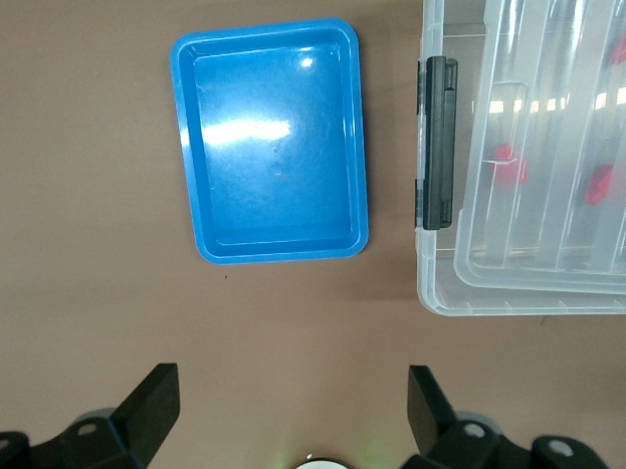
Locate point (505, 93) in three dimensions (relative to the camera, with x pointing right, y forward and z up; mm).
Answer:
(275, 551, 200)

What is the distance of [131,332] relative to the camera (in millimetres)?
669

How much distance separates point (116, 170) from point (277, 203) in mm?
260

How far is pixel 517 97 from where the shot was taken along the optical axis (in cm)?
55.1

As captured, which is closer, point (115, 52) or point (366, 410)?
point (115, 52)

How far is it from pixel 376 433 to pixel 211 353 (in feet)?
1.06

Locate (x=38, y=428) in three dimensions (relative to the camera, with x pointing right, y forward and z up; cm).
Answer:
(-51.3, 72.2, -36.3)

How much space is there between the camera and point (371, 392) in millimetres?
663

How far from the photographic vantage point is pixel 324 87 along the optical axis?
56.8 cm

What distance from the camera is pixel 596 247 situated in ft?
1.92

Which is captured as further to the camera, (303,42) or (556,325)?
(556,325)

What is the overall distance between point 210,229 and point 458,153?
0.39 m

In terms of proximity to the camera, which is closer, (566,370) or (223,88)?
(223,88)

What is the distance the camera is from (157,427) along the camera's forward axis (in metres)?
0.13

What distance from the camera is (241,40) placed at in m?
0.54

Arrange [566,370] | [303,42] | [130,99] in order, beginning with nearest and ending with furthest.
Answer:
1. [303,42]
2. [130,99]
3. [566,370]

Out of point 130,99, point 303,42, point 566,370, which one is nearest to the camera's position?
point 303,42

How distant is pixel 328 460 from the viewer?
69.7 centimetres

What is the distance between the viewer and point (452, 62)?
396 millimetres

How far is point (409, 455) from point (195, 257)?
0.51 m

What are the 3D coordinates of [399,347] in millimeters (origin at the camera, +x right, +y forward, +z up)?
(144, 643, -189)

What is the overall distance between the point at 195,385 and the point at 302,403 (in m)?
0.19

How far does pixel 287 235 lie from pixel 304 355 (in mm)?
209
